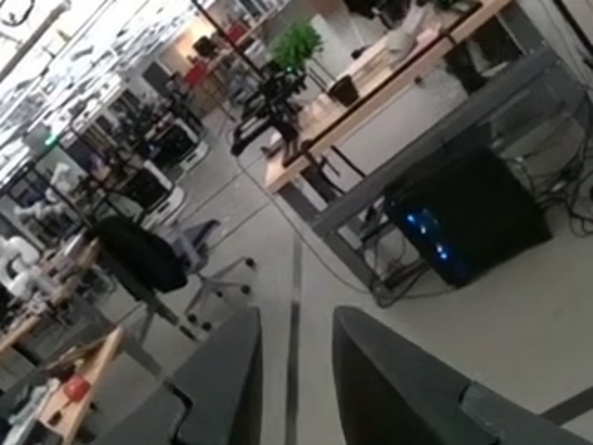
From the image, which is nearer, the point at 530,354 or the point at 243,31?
the point at 530,354

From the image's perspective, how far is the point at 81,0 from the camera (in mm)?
4189

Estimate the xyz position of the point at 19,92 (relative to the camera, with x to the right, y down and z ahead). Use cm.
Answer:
(-208.3, -98.0, 423.3)

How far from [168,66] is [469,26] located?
2848 millimetres

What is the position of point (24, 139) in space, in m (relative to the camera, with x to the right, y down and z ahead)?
(-2.076, -0.634, 4.310)

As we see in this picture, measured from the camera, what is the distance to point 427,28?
7.862 ft

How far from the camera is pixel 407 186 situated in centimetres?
238.5

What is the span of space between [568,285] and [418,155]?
736mm

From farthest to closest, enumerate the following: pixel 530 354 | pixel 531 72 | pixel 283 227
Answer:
pixel 283 227 > pixel 531 72 > pixel 530 354

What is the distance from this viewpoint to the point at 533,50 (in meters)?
2.365

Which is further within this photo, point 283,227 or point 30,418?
point 283,227

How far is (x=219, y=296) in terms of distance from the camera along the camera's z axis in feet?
13.611

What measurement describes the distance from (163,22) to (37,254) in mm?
2089

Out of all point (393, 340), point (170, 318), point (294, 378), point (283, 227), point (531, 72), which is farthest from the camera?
point (283, 227)

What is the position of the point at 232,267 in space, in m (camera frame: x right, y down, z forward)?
(-0.481, 0.328, 4.330)

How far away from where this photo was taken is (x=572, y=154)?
2.470m

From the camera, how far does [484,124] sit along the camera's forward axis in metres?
2.385

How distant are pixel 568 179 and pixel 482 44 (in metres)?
0.643

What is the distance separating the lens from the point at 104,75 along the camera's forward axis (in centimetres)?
438.4

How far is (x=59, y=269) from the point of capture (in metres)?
3.401

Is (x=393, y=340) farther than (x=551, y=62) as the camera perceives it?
No

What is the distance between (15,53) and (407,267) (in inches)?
125.30

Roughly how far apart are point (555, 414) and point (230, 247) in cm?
330.6
